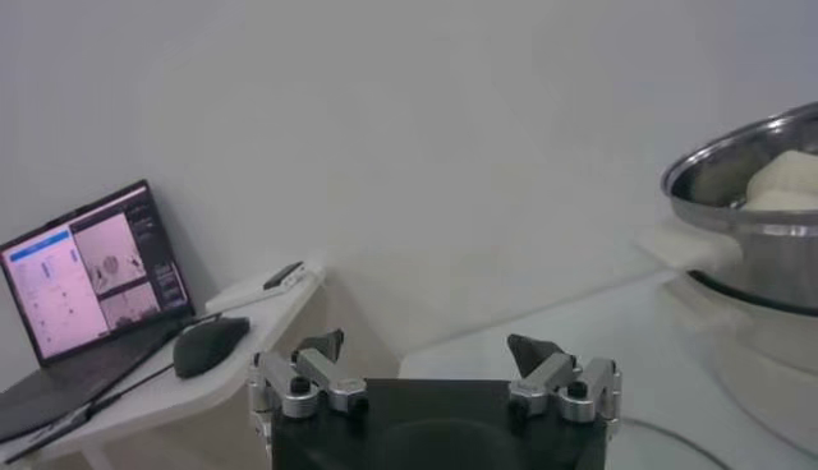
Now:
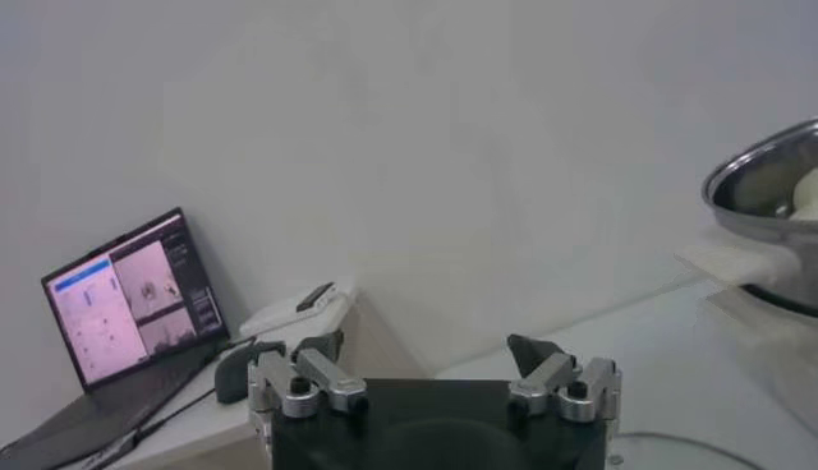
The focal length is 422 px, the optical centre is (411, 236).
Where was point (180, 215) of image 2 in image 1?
[146, 187]
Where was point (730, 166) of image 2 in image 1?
[690, 160]
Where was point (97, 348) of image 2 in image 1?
[55, 321]
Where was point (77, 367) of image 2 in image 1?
[33, 340]
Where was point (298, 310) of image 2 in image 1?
[265, 288]
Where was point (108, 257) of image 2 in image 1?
[67, 228]
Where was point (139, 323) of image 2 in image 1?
[101, 297]
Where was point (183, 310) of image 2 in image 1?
[147, 285]
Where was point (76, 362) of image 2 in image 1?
[32, 335]
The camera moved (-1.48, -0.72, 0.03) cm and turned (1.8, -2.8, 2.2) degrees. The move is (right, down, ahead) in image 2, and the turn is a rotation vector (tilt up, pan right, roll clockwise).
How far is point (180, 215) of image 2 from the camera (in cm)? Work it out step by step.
Same point in image 1: (146, 187)
Lens distortion: small
With the camera's turn undone = (146, 187) rotated by (-1.8, 2.8, -2.2) degrees = (173, 211)
Disparity in x = 173 - 180 = -7 px, too small to triangulate
Depth: about 72.5 cm
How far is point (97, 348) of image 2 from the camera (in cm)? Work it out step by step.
Same point in image 1: (55, 321)
Lens distortion: small
With the camera's turn undone = (55, 321) rotated by (-1.8, 2.8, -2.2) degrees = (90, 344)
Disparity in x = 90 - 97 = -7 px, too small to triangulate
Depth: about 80.0 cm
